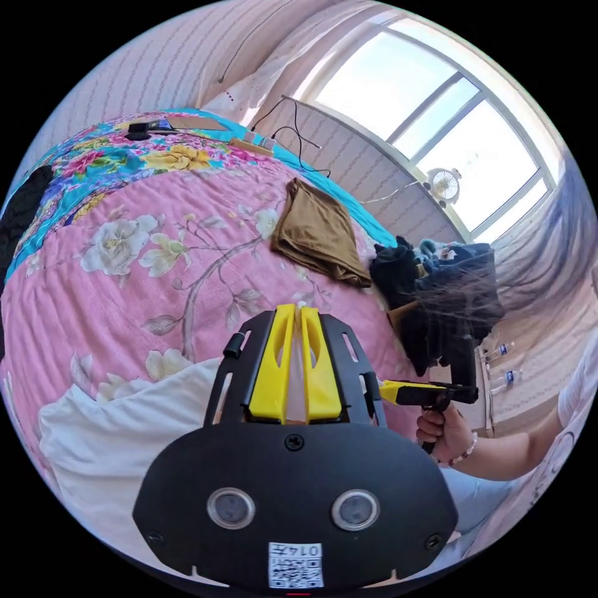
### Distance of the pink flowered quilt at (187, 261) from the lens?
Around 25 centimetres

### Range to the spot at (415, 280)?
Around 44 centimetres

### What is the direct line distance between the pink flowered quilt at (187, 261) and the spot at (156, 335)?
Around 13 centimetres

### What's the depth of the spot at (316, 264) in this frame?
Around 41 centimetres

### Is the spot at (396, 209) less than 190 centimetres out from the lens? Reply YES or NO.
YES

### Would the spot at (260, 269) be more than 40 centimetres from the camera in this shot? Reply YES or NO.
NO

